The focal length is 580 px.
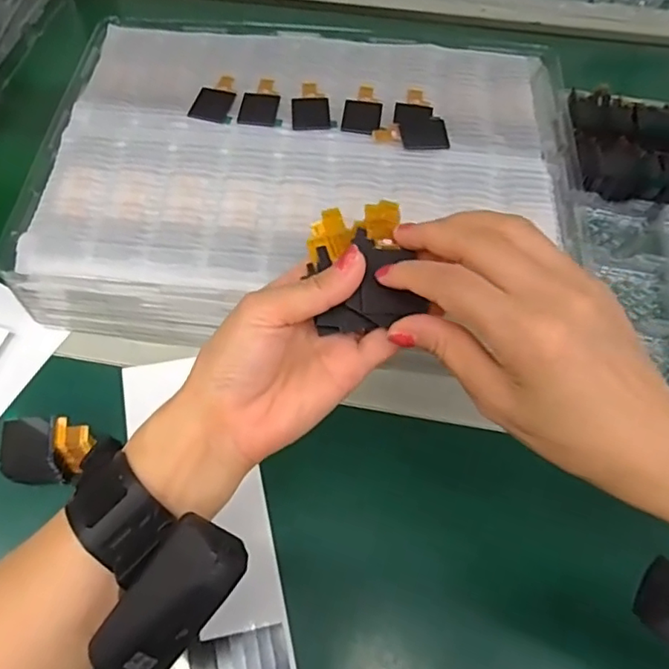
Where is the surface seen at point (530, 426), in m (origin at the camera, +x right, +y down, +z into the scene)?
(0.078, 0.037, 0.242)

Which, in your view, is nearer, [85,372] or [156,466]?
[156,466]

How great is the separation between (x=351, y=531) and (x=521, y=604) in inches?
7.10

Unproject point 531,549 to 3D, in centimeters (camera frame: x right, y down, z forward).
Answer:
(17.7, 19.6, 55.5)

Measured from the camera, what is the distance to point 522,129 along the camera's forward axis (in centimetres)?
43.0

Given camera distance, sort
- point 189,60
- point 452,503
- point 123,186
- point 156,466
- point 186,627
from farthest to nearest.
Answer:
point 452,503 → point 189,60 → point 123,186 → point 156,466 → point 186,627

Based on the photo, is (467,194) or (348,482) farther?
(348,482)

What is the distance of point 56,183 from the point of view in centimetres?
38.2

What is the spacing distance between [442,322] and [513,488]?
372mm

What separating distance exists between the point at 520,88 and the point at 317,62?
157mm

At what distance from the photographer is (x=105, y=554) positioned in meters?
0.244

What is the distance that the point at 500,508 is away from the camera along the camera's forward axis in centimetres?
58.0

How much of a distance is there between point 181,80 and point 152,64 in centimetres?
3.3

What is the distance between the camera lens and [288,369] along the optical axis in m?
0.281

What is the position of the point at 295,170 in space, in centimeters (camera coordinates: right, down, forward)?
(-2.8, -11.4, 39.9)

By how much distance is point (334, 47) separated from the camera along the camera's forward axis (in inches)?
18.18

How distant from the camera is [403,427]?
2.117ft

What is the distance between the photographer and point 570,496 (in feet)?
1.773

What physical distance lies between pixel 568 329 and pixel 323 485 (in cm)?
47.7

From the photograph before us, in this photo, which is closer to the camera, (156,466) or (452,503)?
(156,466)

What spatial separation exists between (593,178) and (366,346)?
0.294m

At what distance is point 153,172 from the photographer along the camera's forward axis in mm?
392

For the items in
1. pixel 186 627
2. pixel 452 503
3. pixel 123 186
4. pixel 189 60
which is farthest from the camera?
pixel 452 503
